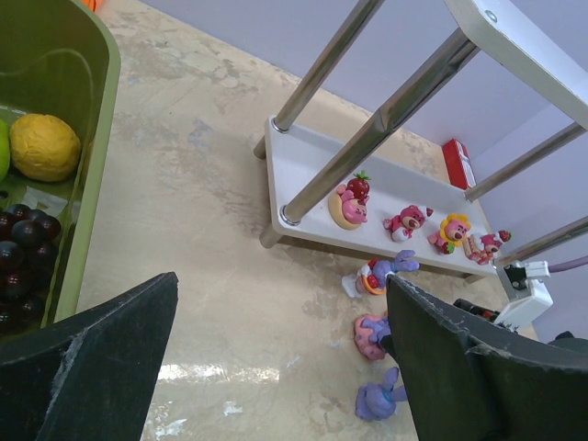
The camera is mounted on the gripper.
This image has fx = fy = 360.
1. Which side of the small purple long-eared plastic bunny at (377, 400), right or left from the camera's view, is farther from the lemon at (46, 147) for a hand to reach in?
Right
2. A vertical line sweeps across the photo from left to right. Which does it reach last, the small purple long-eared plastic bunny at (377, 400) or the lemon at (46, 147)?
The small purple long-eared plastic bunny
